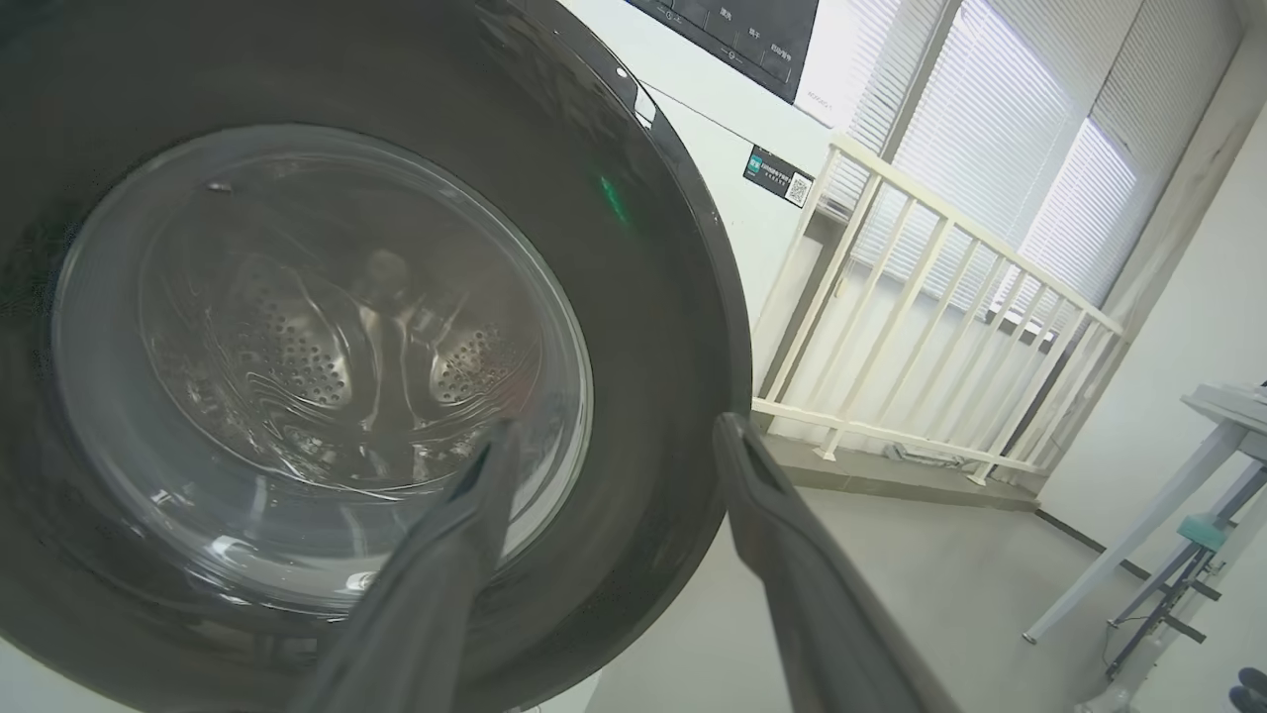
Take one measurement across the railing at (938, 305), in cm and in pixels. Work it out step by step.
Actual span ≈ 91.3 cm
Opposite edges: (865, 436), (982, 228)
Span in the image = √((982 - 865)² + (436 - 228)²) = 239 px
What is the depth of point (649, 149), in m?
0.231
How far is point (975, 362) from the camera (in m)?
2.141
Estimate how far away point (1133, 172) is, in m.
2.199
